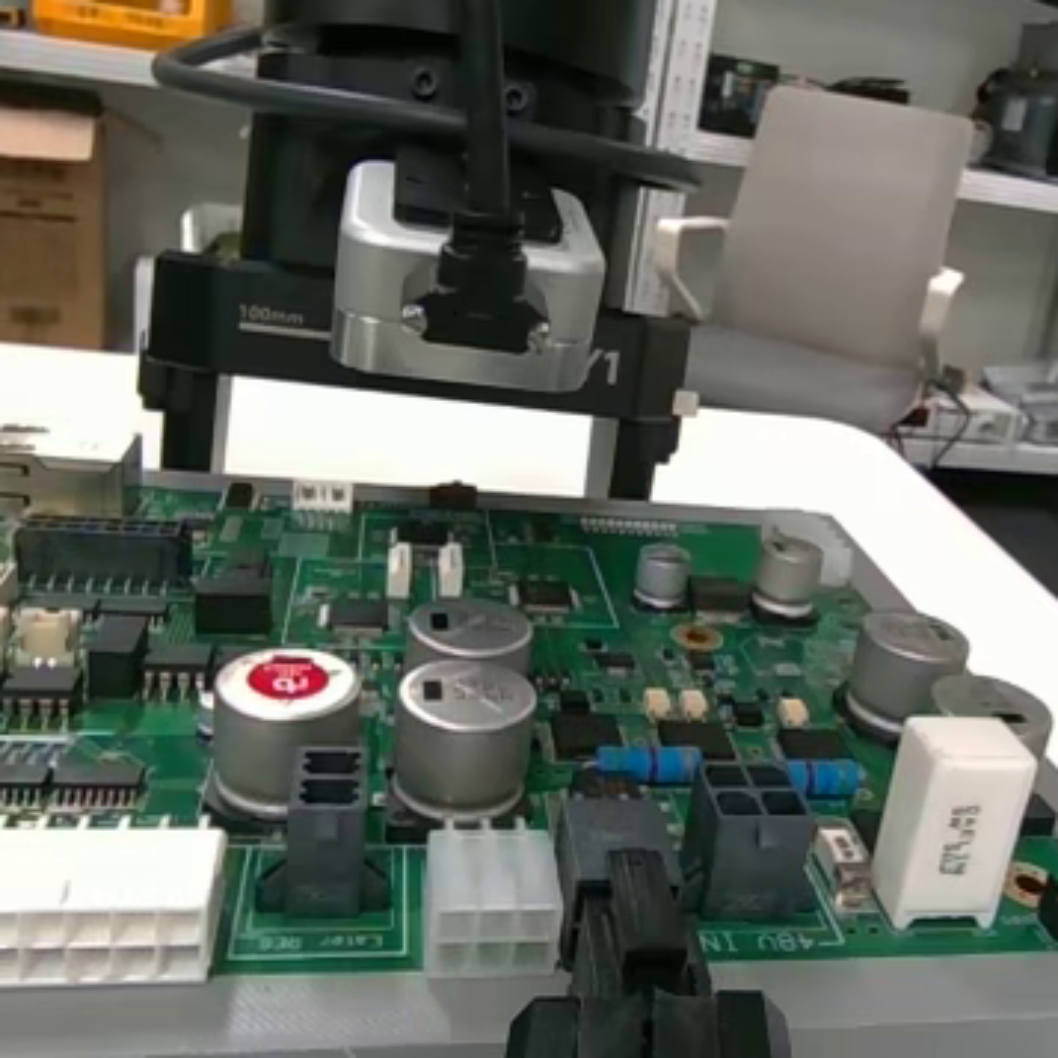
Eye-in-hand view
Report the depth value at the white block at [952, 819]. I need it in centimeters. Roughly 14.1 cm
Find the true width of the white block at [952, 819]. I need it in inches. Roughly 0.6 in
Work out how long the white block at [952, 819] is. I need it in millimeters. Roughly 26 mm
